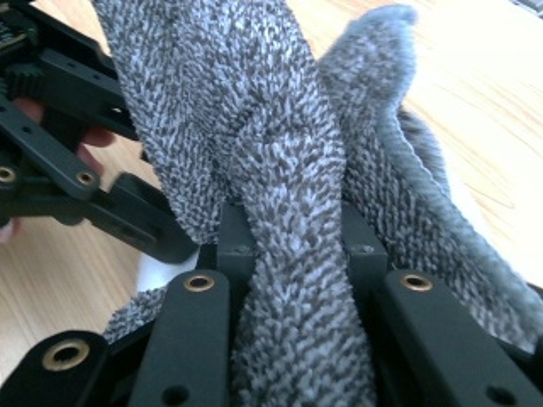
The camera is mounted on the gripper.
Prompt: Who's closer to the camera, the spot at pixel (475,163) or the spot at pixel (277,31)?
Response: the spot at pixel (277,31)

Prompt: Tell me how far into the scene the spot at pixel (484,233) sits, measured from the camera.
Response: 22.9 cm

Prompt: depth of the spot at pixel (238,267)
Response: 7.7 cm

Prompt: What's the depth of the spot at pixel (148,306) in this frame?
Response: 8.5 cm

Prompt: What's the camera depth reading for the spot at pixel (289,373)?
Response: 6.5 cm

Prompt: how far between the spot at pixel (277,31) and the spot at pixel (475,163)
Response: 21.7 cm

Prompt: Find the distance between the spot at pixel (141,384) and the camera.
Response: 4.8 cm

